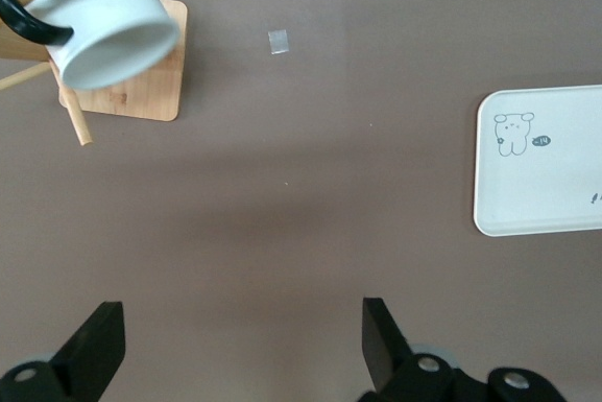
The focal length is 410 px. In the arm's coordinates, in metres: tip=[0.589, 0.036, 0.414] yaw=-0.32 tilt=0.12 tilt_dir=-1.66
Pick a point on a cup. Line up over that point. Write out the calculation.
Cup: pixel (102, 23)
Spot straight below the gripper: (256, 140)
Gap right in the image ≈ -0.094 m
Gap up in the image ≈ 0.127 m
Image right, in the arm's axes = (cos(yaw), sin(yaw)) = (cos(-0.32), sin(-0.32)) = (0.949, -0.315)
Image up, in the arm's axes = (-sin(yaw), cos(yaw)) = (0.315, 0.949)
Move = gap right × image right + gap up × image up = -0.094 × (0.949, -0.315) + 0.127 × (0.315, 0.949) = (-0.049, 0.150) m
Target = tip + move = (0.589, 0.036) + (-0.049, 0.150) = (0.540, 0.186) m
Length of the move = √((-0.049)² + 0.150²) = 0.158 m
Lined up already (within 0.02 m)? 0.158 ≥ 0.02, so no
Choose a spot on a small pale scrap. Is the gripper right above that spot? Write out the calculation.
Small pale scrap: pixel (279, 39)
Spot straight below the gripper: (256, 140)
Gap right in the image ≈ 0.034 m
Gap up in the image ≈ 0.139 m
Image right, in the arm's axes = (cos(yaw), sin(yaw)) = (cos(-0.32), sin(-0.32)) = (0.949, -0.315)
Image up, in the arm's axes = (-sin(yaw), cos(yaw)) = (0.315, 0.949)
Move = gap right × image right + gap up × image up = 0.034 × (0.949, -0.315) + 0.139 × (0.315, 0.949) = (0.076, 0.121) m
Target = tip + move = (0.589, 0.036) + (0.076, 0.121) = (0.665, 0.157) m
Length of the move = √(0.076² + 0.121²) = 0.143 m
Lined up (within 0.02 m)? 0.143 ≥ 0.02, so no
